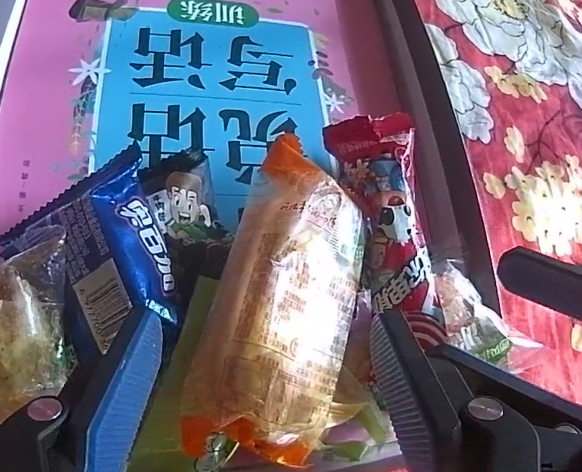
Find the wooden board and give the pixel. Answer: wooden board not found
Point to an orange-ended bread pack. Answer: [279, 297]
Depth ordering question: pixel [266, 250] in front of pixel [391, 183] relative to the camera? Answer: yes
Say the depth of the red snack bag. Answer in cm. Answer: about 16.6 centimeters
